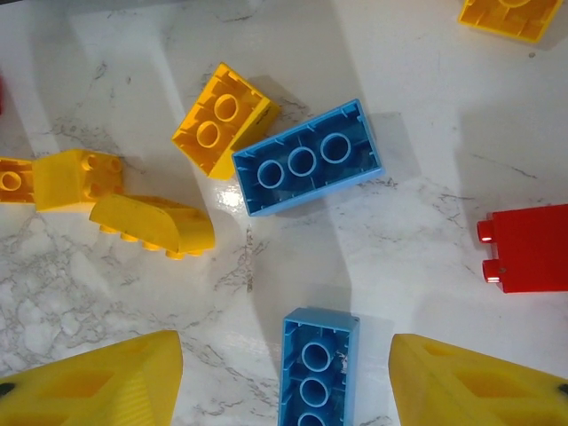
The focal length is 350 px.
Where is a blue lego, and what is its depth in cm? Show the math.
Position in the image: (306, 157)
Endpoints: (294, 127), (318, 196)
Span in pixels = sqrt((318 - 294)^2 + (196 - 127)^2) = 73 px
Physical span: about 3.3 cm
Distance = focal length * physical span / span in pixels = 350 * 3.3 / 73 = 15.8 cm
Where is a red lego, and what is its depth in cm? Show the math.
Position in the image: (529, 248)
Endpoints: (521, 208), (524, 292)
Span in pixels = sqrt((524 - 521)^2 + (292 - 208)^2) = 84 px
Physical span: about 3.1 cm
Distance = focal length * physical span / span in pixels = 350 * 3.1 / 84 = 12.9 cm
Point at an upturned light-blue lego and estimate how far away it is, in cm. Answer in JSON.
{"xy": [318, 368], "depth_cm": 15.2}
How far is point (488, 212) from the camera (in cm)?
14.7
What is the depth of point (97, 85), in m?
0.23
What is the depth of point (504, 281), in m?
0.13
